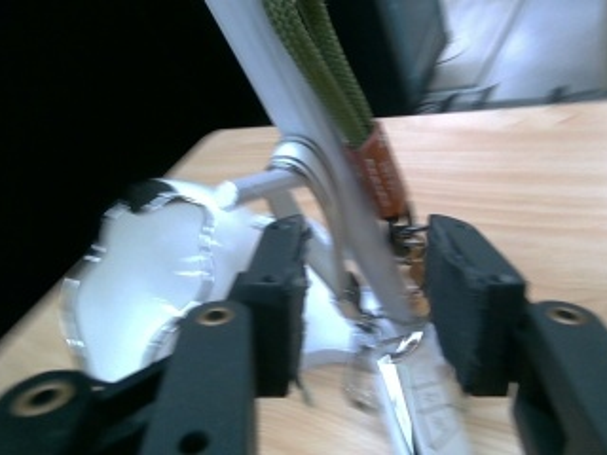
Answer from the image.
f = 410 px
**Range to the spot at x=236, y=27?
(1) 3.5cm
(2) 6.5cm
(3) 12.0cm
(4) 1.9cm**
3

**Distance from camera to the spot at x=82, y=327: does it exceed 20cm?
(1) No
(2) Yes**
2

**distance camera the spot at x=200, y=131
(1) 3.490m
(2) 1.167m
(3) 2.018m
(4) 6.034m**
2

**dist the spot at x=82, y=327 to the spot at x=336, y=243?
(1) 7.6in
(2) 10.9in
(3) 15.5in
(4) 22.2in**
1

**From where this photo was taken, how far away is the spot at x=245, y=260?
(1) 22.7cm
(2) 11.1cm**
1

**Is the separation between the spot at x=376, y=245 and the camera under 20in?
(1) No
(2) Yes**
2

